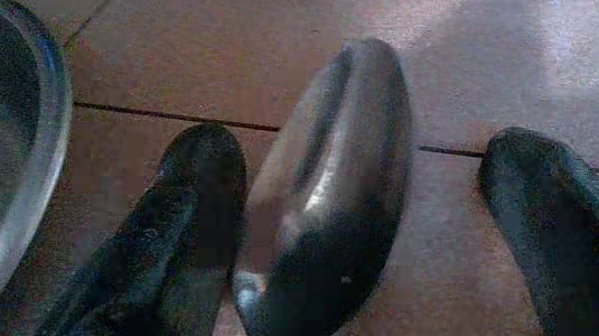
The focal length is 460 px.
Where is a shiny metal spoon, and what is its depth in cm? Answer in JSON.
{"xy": [325, 208], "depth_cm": 7.9}
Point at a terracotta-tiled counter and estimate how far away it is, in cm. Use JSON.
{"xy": [320, 6], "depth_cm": 16.0}
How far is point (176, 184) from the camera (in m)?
0.079
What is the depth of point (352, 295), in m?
0.084
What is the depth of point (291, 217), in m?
0.078
